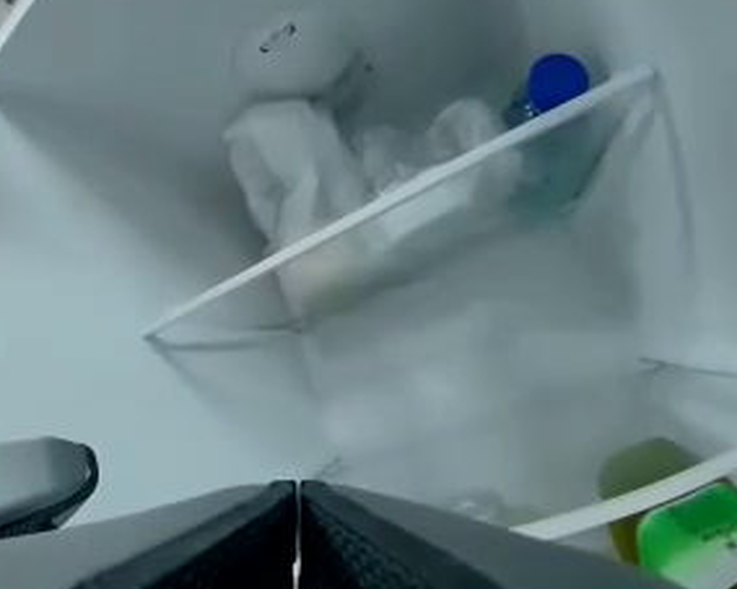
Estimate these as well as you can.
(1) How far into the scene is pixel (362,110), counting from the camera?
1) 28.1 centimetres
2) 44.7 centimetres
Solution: 2)
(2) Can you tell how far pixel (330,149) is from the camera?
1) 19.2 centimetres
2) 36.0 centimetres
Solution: 2)
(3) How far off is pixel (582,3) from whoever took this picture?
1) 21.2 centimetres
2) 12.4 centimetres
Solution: 1)
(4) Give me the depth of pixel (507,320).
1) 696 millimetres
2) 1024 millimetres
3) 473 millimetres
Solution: 3)
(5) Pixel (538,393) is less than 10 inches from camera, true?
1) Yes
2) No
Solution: 2)
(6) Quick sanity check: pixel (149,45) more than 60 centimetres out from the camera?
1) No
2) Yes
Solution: 1)
